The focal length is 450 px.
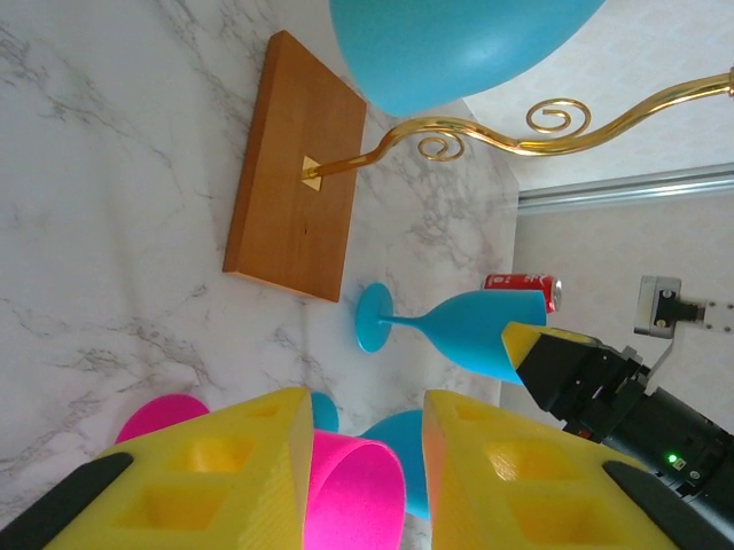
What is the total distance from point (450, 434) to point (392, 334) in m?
0.47

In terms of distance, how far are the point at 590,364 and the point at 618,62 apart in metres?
0.47

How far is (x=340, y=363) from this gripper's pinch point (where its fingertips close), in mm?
365

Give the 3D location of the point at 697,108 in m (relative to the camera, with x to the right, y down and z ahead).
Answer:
(0.476, -0.236, 0.636)

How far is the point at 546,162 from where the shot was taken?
2.751ft

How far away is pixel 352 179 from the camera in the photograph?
0.45 metres

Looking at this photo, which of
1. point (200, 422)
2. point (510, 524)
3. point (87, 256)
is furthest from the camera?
point (87, 256)

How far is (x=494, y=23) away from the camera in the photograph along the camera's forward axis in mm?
161

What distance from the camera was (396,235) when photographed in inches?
21.38

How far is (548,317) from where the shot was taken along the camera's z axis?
2.814 feet

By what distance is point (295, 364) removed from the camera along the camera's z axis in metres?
0.41

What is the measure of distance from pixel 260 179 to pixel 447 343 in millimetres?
211

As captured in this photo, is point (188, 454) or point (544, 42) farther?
point (544, 42)

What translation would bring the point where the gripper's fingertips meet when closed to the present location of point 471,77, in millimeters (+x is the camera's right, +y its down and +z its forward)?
(43, -110, 88)

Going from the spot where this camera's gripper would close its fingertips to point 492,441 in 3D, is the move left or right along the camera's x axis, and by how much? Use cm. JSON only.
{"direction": "right", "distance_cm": 1.9}

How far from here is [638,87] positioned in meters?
0.62

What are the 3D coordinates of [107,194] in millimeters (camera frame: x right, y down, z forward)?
(-162, -49, 279)

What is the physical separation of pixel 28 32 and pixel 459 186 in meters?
0.55

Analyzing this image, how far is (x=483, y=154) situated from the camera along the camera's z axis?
77.2 cm

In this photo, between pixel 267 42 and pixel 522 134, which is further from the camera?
pixel 522 134

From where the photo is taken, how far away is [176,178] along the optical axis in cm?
31.6

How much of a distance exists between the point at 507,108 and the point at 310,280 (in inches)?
19.70

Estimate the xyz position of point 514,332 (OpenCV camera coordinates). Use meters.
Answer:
(0.114, 0.046, 0.344)

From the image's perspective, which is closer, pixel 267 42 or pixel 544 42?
pixel 544 42

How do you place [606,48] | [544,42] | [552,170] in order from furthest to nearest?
[552,170], [606,48], [544,42]

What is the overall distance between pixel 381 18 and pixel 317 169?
0.22m

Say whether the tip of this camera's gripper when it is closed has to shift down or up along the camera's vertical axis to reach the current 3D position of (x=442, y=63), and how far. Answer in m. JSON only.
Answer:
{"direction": "up", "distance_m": 0.113}
